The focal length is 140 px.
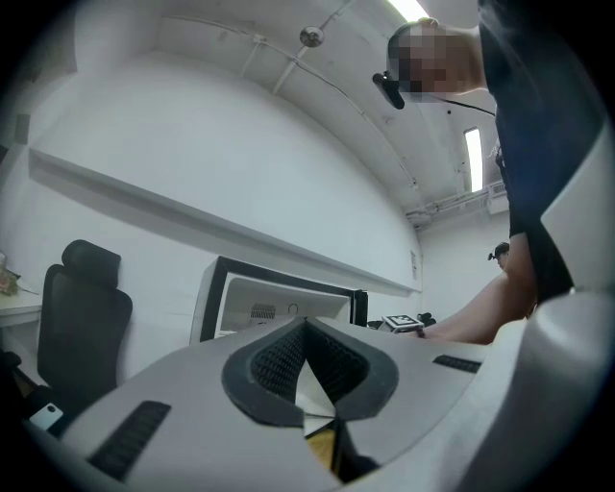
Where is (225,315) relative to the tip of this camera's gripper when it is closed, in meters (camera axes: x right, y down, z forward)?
(-0.249, 0.158, 0.268)

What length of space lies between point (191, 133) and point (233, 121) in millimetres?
343

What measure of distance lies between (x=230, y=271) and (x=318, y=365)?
0.203 m

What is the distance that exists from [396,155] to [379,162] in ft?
1.213

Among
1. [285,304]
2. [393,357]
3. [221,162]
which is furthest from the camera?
[221,162]

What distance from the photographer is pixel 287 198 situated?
3.236ft

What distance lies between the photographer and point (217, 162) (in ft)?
2.404

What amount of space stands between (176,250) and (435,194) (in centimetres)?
381.2

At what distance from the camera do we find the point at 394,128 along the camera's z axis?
4.801 ft

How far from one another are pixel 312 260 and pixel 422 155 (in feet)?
7.820

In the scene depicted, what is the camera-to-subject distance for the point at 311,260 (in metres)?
1.118

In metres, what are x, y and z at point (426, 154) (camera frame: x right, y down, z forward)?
(1.854, -1.410, 1.631)

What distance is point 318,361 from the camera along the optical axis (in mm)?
86

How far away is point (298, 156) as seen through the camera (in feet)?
3.762

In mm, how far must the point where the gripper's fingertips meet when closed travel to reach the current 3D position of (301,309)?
497

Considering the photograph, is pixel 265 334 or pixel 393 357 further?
pixel 265 334

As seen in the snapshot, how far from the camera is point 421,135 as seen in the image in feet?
4.617

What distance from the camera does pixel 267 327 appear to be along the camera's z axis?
90 millimetres

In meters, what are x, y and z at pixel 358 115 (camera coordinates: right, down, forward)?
(0.635, -1.555, 1.333)

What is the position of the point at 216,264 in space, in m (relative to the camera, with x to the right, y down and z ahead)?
(-0.149, 0.032, 0.219)

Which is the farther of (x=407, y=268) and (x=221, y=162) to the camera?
(x=407, y=268)

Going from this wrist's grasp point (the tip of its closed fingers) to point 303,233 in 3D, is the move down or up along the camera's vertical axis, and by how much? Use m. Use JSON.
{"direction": "up", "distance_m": 0.140}

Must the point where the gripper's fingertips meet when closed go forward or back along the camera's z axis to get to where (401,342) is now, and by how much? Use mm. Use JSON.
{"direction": "back", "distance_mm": 49}

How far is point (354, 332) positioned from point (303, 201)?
1062 mm

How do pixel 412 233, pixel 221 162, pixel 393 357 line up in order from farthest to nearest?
pixel 412 233 > pixel 221 162 > pixel 393 357

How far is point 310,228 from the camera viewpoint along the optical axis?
105.5cm

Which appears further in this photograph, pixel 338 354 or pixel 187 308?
pixel 187 308
